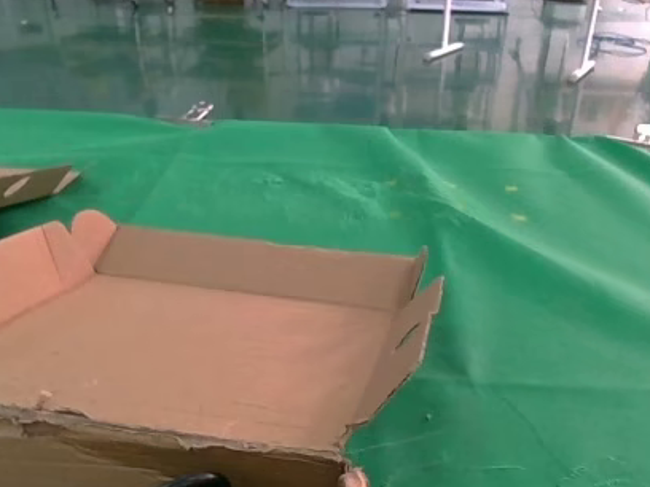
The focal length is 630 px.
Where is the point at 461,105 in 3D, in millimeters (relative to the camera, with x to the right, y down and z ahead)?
(679, -685, 3127)

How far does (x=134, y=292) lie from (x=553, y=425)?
28.3 cm

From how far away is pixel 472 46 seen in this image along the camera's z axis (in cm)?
396.8

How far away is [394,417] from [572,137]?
49.2 centimetres

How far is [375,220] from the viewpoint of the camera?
53.1 centimetres

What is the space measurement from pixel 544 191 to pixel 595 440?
0.312 metres

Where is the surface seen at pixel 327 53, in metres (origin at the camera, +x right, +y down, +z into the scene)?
(0.017, -1.182, 3.945)

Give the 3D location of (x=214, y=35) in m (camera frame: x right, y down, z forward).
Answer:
(-0.756, -1.421, 4.361)

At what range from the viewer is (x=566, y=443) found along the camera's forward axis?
30.8 centimetres

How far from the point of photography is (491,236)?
19.75 inches

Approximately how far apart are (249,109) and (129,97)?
2.168 feet

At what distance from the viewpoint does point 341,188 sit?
1.919 ft

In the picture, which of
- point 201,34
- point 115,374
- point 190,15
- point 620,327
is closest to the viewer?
point 115,374

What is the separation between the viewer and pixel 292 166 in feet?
2.068

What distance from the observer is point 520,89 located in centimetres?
330.0

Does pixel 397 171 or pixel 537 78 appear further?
pixel 537 78

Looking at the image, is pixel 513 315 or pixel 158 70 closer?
pixel 513 315

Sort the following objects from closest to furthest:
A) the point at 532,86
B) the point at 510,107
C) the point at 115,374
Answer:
the point at 115,374, the point at 510,107, the point at 532,86

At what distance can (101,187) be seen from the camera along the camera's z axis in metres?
0.595

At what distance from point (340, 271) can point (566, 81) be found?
11.032 feet

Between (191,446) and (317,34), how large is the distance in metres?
4.318

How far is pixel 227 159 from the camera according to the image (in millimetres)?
647

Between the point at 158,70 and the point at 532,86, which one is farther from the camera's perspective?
the point at 158,70
